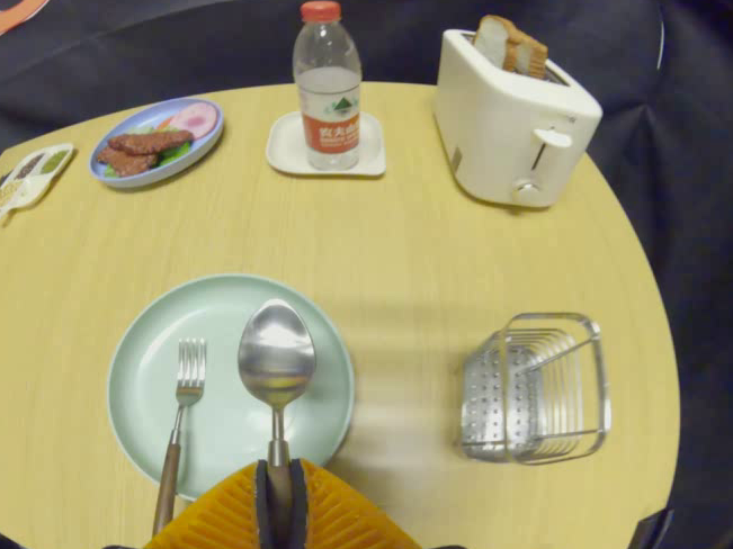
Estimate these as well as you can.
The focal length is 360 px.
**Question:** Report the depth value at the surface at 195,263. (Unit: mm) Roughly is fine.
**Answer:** approximately 323 mm

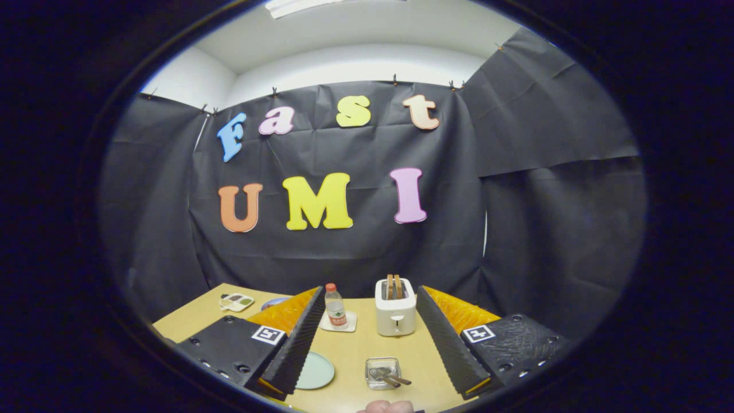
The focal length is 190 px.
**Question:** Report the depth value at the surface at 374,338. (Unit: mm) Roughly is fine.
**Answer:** approximately 449 mm

